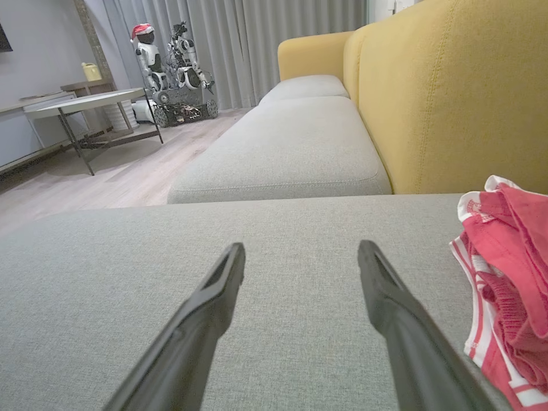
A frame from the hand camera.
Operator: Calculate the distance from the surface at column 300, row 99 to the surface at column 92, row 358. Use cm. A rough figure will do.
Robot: 145
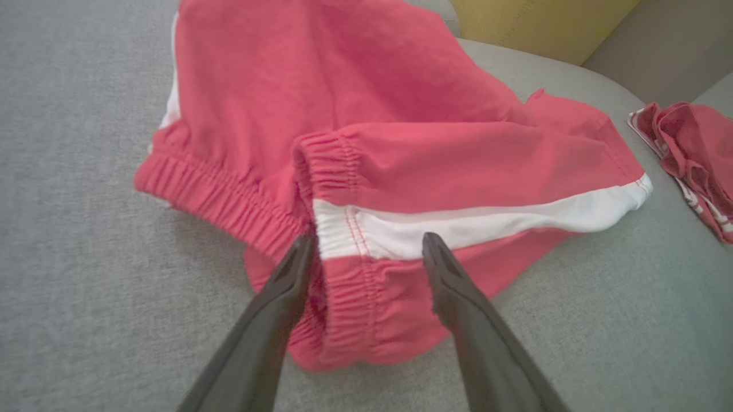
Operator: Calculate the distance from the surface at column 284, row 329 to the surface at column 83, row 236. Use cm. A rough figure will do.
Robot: 10
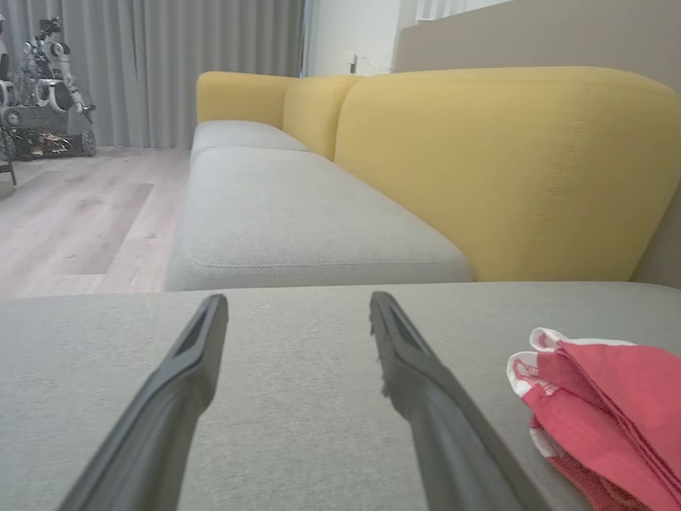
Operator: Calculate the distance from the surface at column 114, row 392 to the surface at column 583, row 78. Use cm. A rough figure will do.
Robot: 78
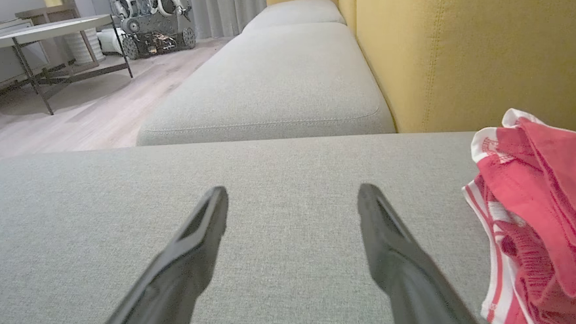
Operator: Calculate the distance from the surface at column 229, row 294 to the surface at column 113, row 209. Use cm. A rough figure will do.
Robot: 20
